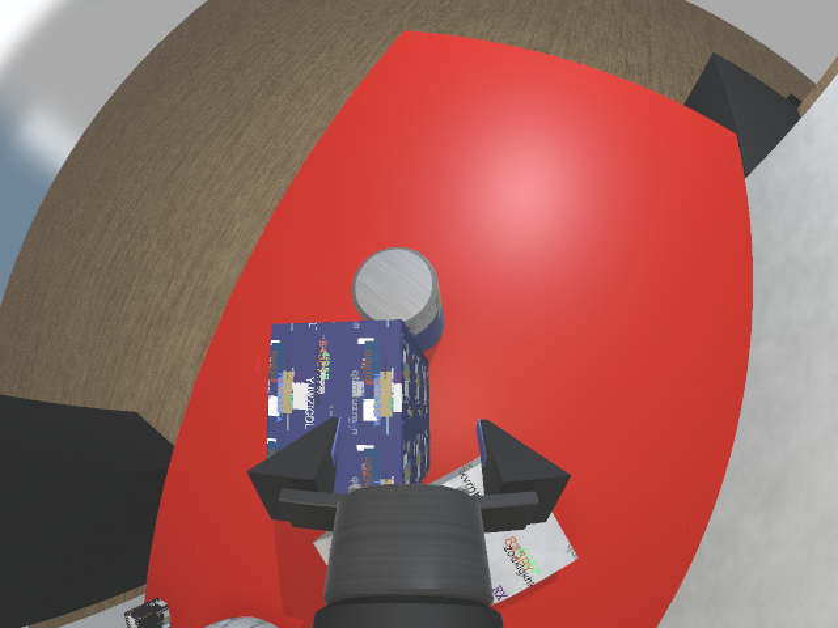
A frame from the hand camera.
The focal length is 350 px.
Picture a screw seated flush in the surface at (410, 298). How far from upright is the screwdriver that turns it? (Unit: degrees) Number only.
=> 0
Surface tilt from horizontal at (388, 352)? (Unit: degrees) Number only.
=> 0
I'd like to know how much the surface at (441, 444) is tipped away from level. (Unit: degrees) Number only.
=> 0
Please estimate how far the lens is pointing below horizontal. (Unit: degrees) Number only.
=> 74
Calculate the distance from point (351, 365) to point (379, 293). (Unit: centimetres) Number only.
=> 8
